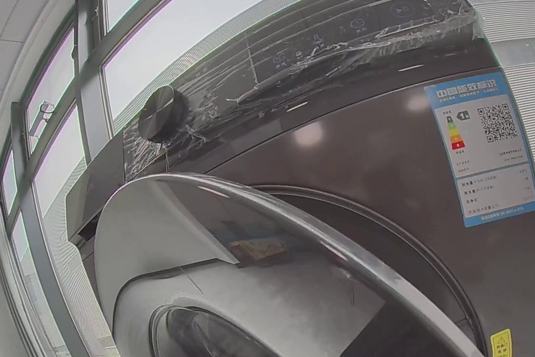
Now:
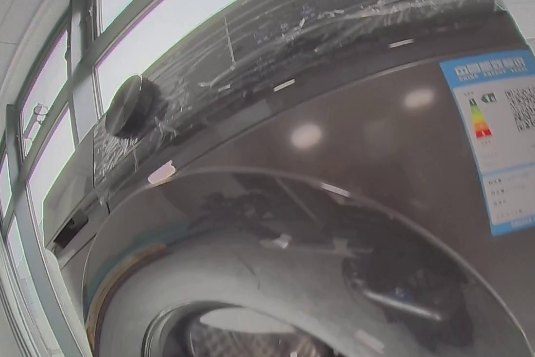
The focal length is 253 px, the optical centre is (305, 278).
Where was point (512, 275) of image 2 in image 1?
[484, 261]
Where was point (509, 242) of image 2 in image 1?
[480, 233]
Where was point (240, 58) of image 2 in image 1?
[262, 80]
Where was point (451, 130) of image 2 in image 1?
[431, 143]
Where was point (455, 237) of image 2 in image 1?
[434, 229]
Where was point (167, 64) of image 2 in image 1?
[195, 78]
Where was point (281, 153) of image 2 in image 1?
[292, 162]
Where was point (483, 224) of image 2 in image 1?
[458, 218]
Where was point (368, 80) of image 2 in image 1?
[364, 102]
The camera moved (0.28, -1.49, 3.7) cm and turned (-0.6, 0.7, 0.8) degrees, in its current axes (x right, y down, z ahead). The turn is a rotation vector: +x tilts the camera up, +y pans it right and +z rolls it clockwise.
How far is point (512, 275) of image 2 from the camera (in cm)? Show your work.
Match in image 1: (484, 261)
Lens distortion: too large to triangulate
Depth by eye ≈ 13.2 cm
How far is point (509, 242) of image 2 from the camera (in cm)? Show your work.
Match in image 1: (480, 233)
Lens distortion: too large to triangulate
Depth by eye ≈ 12.7 cm
